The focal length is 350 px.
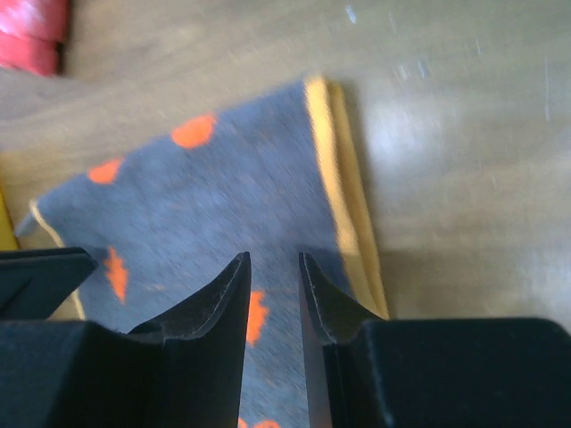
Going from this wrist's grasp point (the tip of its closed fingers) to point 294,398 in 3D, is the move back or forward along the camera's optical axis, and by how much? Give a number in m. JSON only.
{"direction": "forward", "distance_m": 0.031}

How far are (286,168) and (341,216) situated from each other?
0.113 feet

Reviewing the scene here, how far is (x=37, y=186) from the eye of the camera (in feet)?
1.00

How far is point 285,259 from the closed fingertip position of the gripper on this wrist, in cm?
2.1

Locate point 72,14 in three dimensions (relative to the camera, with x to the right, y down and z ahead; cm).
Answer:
(-14.9, -13.9, 23.9)

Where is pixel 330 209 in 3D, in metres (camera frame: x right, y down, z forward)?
(0.018, -0.003, 0.150)

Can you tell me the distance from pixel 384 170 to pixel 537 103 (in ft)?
0.18

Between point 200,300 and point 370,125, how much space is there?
9.7 centimetres

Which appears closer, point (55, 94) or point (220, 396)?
point (220, 396)

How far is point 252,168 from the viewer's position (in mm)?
169

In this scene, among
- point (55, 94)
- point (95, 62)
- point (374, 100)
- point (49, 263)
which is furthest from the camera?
point (55, 94)

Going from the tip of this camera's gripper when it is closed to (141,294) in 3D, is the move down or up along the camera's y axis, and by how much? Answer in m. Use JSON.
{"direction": "down", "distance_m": 0.034}

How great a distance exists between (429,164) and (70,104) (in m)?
0.26

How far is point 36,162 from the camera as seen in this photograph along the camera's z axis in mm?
301

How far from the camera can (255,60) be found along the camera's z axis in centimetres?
16.8

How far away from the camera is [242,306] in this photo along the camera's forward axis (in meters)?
0.12

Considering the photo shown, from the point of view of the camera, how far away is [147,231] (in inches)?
8.77

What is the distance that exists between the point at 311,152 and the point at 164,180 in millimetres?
97

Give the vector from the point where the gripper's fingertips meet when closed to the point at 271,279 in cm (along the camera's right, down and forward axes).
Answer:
(-0.2, 1.2, 2.7)

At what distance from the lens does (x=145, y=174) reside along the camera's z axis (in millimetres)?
207

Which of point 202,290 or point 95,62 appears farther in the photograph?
point 95,62

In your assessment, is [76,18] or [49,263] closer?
[49,263]

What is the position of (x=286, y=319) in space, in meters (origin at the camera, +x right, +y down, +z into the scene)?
(-0.001, 0.052, 0.176)

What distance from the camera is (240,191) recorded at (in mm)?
178

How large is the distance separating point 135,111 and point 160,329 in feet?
0.61

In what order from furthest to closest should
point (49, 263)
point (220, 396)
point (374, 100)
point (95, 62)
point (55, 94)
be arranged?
point (55, 94), point (95, 62), point (49, 263), point (374, 100), point (220, 396)

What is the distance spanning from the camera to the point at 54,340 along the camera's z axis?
3.3cm
